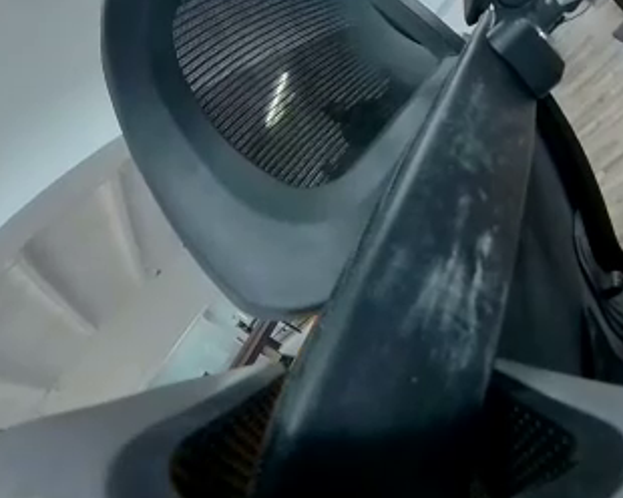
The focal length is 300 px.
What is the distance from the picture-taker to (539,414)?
64 mm

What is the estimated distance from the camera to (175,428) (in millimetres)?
69

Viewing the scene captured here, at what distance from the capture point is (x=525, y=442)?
2.82 inches

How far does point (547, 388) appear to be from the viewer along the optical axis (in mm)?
69
